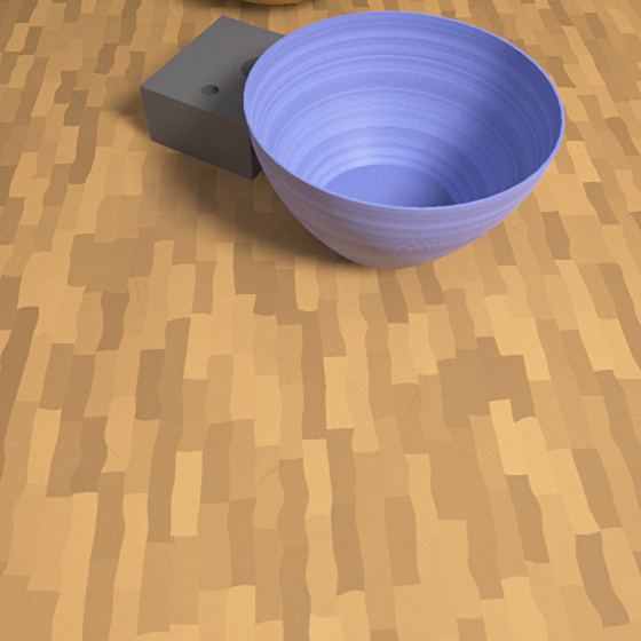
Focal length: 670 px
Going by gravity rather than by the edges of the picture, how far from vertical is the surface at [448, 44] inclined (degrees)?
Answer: about 12 deg
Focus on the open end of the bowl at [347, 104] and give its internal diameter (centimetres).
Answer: about 12.0 centimetres
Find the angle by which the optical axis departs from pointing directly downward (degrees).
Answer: about 36 deg
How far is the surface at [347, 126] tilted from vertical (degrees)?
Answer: about 32 deg
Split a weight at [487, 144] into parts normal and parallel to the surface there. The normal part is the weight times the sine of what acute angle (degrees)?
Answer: about 29 deg
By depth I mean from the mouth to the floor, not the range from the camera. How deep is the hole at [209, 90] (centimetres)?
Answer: about 0.4 centimetres
